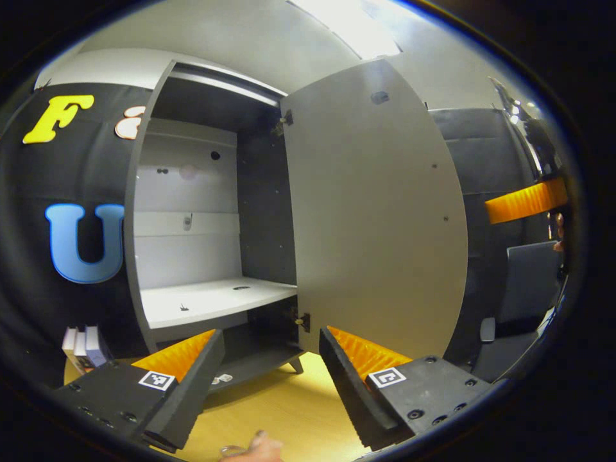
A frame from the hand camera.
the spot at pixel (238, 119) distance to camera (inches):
21.3
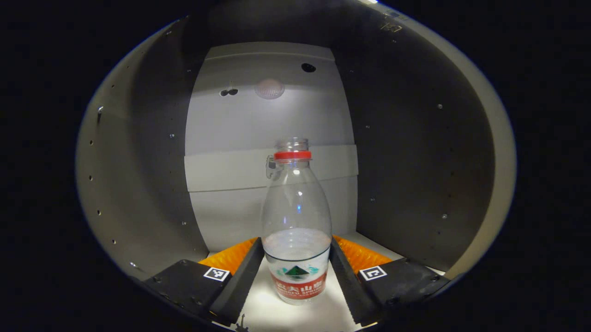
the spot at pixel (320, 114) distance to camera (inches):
10.3
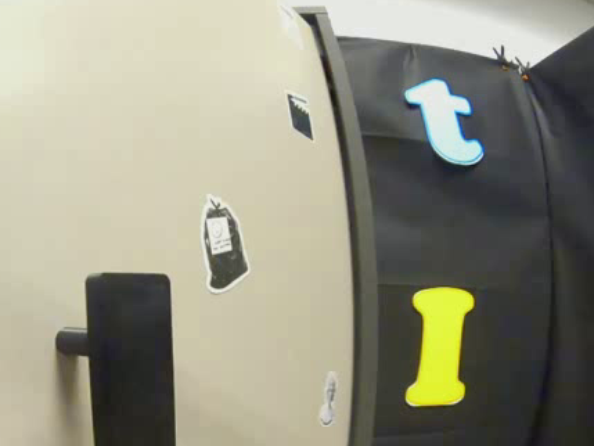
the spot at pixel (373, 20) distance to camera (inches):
48.8
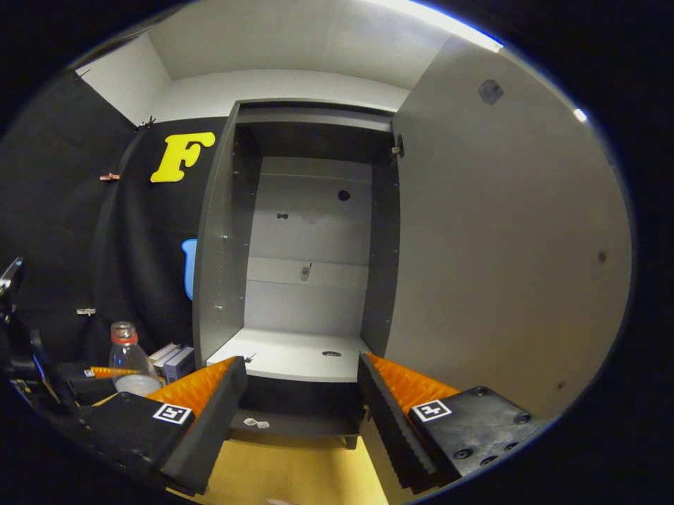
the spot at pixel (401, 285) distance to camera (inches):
15.3
